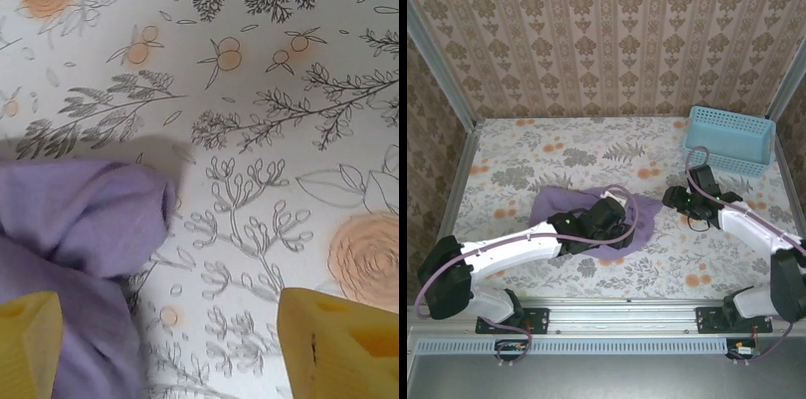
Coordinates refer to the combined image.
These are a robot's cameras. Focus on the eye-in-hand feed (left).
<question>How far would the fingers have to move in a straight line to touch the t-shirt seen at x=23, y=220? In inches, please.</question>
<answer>Measured at the fingertips, my distance to the t-shirt seen at x=23, y=220 is 5.0 inches.</answer>
